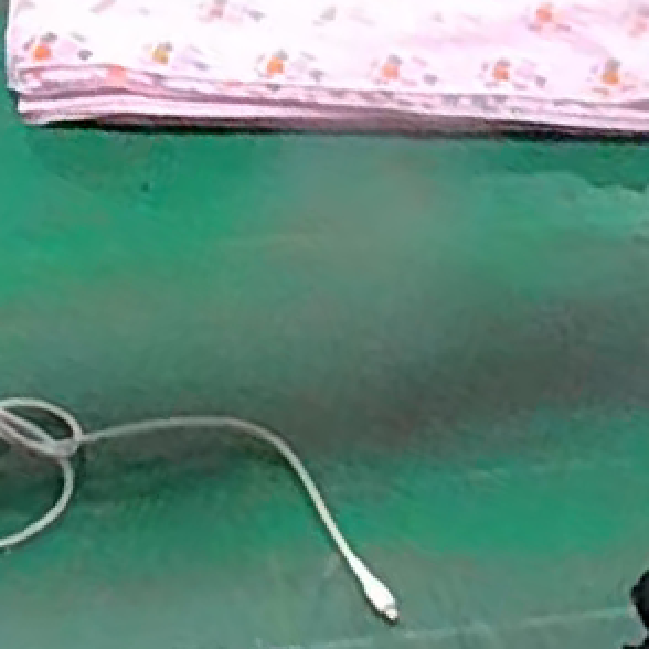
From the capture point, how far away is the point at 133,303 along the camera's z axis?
30.88 inches

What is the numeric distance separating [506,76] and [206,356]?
11.70 inches

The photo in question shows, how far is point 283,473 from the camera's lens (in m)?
0.721

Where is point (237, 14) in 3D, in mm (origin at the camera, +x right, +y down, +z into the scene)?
(-58, -208, 902)

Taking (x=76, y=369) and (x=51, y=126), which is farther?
(x=51, y=126)

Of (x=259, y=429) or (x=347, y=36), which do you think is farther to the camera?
(x=347, y=36)

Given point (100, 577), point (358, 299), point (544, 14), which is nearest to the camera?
point (100, 577)

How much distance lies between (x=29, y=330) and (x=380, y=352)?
20.8 centimetres

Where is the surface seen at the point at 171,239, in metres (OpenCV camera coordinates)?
(-0.093, -0.052, 0.822)

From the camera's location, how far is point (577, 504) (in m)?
0.742

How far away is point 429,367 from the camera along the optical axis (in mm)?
817

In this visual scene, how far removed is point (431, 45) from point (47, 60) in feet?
0.844

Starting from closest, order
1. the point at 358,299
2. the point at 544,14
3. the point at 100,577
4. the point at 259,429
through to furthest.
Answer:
the point at 100,577, the point at 259,429, the point at 358,299, the point at 544,14

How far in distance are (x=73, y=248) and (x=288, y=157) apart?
152mm

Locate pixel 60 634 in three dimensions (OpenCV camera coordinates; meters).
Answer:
(-0.126, 0.149, 0.649)

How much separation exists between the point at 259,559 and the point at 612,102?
0.415 metres

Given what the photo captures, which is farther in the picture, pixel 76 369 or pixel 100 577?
pixel 76 369

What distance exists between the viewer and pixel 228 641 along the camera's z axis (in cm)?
65.9

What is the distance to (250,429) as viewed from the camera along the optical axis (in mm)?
738

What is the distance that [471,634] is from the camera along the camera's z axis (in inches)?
26.60

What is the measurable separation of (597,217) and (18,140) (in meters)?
0.374

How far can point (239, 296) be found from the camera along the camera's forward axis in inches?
31.56

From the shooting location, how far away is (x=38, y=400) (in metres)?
0.719
